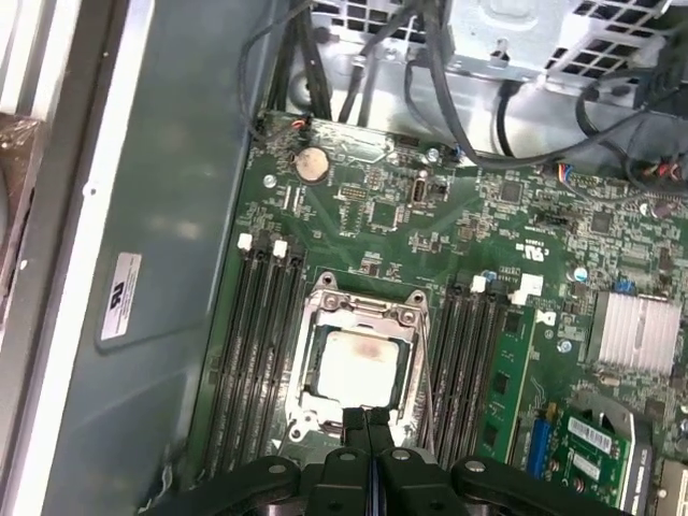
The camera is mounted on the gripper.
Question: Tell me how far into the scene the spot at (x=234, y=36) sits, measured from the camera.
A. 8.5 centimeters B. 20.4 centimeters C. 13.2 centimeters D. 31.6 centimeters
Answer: B

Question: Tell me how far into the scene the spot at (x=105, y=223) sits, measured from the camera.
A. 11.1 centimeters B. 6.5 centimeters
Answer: A

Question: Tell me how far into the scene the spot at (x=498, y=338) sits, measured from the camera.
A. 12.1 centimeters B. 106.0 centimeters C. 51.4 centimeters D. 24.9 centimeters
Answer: D

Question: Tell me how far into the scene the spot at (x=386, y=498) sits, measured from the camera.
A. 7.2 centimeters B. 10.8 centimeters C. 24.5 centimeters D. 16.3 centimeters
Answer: B

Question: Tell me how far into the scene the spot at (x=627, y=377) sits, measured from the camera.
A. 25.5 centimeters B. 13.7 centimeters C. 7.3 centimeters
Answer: A

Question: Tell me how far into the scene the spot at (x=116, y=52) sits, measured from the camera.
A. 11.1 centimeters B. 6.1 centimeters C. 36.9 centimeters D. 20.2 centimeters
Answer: A

